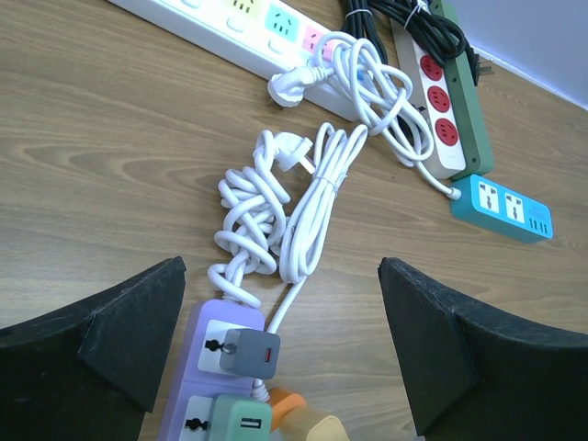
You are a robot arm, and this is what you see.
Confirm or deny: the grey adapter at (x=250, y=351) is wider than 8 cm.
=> no
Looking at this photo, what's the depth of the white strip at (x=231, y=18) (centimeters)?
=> Looks like 33.0 cm.
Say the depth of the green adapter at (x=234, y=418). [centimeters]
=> 19.9 cm from the camera.
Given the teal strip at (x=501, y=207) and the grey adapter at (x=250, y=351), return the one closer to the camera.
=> The grey adapter sits closer.
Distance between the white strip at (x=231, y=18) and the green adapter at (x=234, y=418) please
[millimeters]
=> Roughly 327 mm.
